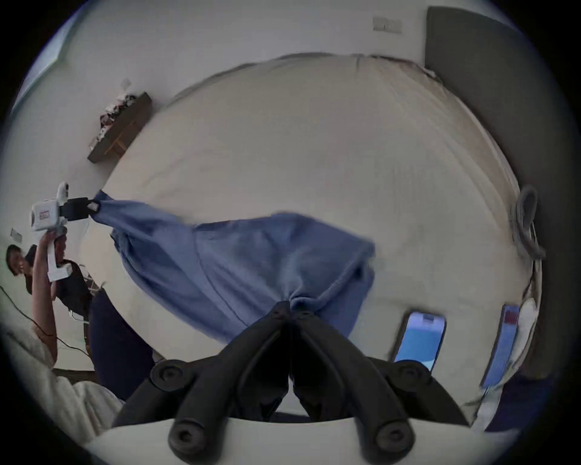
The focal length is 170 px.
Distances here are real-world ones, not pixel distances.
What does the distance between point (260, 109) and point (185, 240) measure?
0.435m

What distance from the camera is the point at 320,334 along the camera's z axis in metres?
0.070

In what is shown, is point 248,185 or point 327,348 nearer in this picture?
point 327,348

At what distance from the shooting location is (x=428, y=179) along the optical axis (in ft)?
0.798

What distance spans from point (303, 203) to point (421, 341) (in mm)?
279

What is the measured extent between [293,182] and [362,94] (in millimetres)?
408

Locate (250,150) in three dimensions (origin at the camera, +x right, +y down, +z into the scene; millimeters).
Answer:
(-91, -187, 359)

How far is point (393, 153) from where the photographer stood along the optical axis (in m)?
0.280

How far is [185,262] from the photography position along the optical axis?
0.269 metres

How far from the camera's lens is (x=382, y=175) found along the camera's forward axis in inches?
10.50

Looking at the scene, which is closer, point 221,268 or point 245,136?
point 221,268

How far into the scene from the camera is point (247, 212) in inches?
11.53

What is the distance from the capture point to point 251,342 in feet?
0.211

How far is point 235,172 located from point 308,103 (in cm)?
30.4

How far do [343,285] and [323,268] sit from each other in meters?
0.033

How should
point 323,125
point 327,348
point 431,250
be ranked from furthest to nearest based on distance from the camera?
point 323,125
point 431,250
point 327,348

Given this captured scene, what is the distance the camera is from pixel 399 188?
25.0 cm

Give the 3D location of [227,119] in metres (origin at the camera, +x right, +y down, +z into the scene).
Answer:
(-0.205, -0.366, 0.456)

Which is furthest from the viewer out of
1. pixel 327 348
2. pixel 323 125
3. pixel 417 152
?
pixel 323 125

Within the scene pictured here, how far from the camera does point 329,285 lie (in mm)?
207

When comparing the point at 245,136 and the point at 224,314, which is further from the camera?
the point at 245,136

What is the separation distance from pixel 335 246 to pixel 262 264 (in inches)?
4.12

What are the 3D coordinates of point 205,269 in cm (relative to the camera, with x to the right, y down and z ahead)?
(-13.9, 5.9, 25.5)
